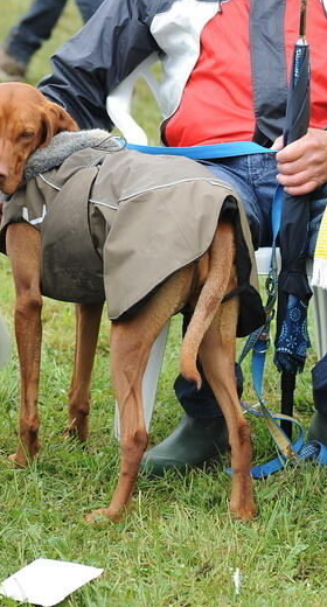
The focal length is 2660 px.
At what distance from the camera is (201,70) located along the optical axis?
7.45 meters

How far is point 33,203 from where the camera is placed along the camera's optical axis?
21.8 ft

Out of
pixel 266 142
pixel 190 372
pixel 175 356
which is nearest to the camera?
pixel 190 372

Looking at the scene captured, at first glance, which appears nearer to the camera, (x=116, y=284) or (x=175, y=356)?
(x=116, y=284)

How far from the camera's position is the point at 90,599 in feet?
19.1

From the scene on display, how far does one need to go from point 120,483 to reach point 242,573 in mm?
565

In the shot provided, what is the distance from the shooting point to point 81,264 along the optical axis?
6.58 m

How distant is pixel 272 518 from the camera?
6520mm

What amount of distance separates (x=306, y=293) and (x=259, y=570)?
1.12m

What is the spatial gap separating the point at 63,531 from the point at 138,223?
2.65 ft

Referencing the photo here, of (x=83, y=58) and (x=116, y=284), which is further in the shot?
(x=83, y=58)

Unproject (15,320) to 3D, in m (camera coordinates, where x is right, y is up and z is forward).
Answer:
(-0.38, -0.04, 6.91)

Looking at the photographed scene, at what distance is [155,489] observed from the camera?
7.08 metres

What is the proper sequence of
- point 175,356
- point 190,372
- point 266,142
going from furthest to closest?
point 175,356
point 266,142
point 190,372

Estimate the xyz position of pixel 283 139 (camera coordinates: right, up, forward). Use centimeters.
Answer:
(32, 43, 702)

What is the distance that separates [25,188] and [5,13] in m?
12.1

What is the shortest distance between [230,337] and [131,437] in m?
0.37

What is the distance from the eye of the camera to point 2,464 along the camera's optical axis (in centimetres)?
723

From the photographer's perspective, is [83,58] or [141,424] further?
[83,58]

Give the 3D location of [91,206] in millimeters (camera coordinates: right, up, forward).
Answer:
(-173, 235, 6402)

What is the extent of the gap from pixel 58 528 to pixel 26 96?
3.51 feet

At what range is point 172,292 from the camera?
629 cm

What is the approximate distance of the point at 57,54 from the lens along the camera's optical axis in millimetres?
7710
